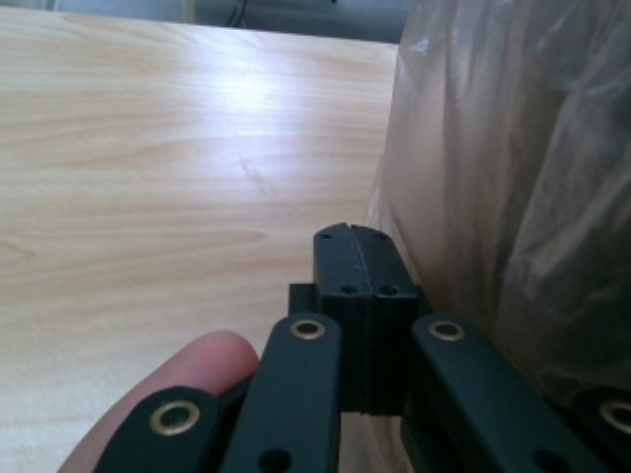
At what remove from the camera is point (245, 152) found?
0.751 ft

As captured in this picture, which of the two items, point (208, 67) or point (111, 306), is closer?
point (111, 306)

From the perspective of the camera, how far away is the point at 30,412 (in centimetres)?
13.2

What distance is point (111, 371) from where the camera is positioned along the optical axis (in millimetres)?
145

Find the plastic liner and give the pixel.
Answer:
(572, 166)

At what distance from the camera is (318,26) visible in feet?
5.616

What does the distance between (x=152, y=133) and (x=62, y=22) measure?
0.382 feet

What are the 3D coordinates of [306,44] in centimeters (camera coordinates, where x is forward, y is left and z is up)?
(31.6, 0.7, 14.2)

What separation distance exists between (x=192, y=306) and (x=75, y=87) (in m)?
0.149

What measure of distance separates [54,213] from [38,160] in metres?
0.034

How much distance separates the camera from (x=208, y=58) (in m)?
0.275

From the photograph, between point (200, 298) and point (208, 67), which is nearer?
point (200, 298)

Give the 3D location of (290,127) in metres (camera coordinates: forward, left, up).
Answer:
(0.252, 0.015, 0.064)

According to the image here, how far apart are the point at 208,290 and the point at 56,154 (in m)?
0.102

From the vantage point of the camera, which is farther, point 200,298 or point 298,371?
point 200,298

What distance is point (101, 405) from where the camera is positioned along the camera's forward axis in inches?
5.45

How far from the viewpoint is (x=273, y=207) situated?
0.686 feet

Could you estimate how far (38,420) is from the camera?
13.1cm
